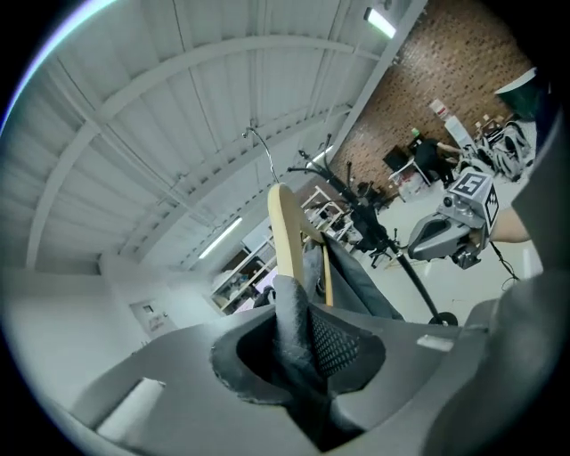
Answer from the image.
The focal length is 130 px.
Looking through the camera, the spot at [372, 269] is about 7 feet away.
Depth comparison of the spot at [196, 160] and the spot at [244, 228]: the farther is the spot at [244, 228].
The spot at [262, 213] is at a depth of 12 feet.
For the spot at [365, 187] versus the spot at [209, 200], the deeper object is the spot at [365, 187].
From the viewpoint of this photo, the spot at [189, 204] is 5 feet away.
